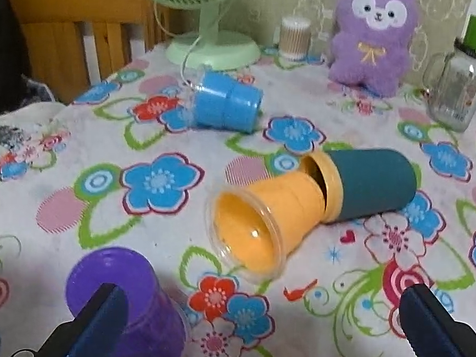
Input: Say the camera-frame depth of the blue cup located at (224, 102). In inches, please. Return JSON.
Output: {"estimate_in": 14.5}
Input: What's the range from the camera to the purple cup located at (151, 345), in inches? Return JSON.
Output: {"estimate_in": 6.7}
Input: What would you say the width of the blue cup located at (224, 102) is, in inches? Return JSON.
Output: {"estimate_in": 2.9}
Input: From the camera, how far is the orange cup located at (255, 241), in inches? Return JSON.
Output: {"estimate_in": 11.1}
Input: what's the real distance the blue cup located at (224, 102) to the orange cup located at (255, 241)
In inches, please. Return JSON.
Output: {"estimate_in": 6.7}
